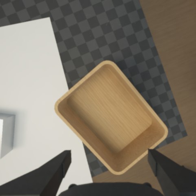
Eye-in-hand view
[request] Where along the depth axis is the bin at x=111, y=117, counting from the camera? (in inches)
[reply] 13.9 inches
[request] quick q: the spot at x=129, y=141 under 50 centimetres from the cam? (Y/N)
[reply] Y
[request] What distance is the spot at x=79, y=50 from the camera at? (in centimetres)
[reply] 34.0 centimetres
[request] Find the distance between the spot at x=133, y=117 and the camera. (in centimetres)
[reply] 35.3 centimetres
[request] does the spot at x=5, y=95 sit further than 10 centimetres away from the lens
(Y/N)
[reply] Y
